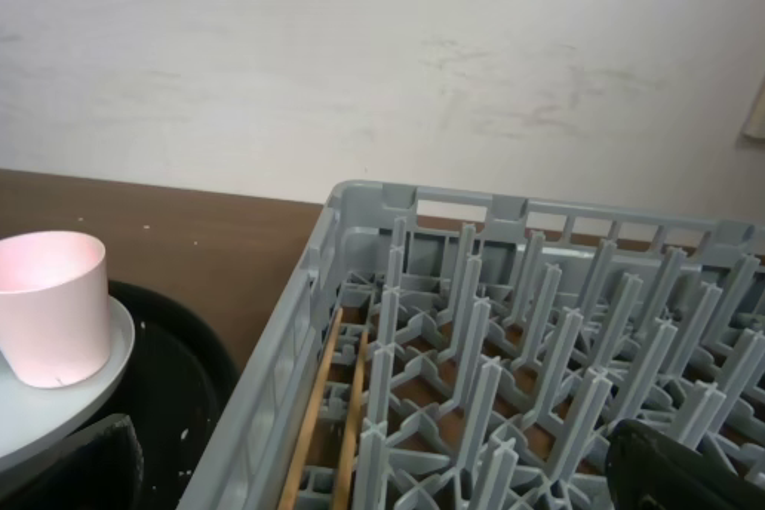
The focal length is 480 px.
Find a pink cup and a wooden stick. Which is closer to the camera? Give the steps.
Pink cup: pixel (33, 276), depth ≈ 32.0 cm
Wooden stick: pixel (289, 491), depth ≈ 24.8 cm
Compare the depths: 24.8 < 32.0
Closer: wooden stick
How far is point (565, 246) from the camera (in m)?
0.426
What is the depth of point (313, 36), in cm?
53.9
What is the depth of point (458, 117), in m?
0.561
